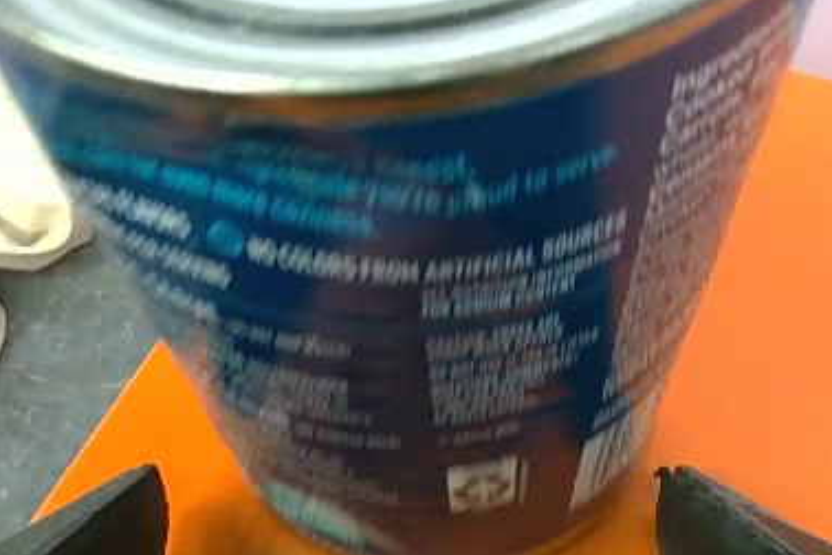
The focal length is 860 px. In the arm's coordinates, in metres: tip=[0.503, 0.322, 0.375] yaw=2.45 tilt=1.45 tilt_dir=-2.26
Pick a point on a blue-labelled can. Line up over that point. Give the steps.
Blue-labelled can: pixel (406, 133)
Where the gripper would land: (411, 518)
Gap right in the image ≈ 0.007 m
Gap up in the image ≈ -0.015 m, after correcting for the viewing angle (in raw pixels, the point is above the landing spot)
Image right, in the arm's axes = (cos(yaw), sin(yaw)) = (cos(2.45), sin(2.45)) = (-0.770, 0.638)
Image up, in the arm's axes = (-sin(yaw), cos(yaw)) = (-0.638, -0.770)
Move = gap right × image right + gap up × image up = 0.007 × (-0.770, 0.638) + (-0.015) × (-0.638, -0.770) = (0.004, 0.016) m
Goal = tip + move = (0.503, 0.322) + (0.004, 0.016) = (0.507, 0.338) m
Length of the move = √(0.004² + 0.016²) = 0.016 m
Lined up before moving (within 0.02 m)? 0.016 < 0.02, so yes
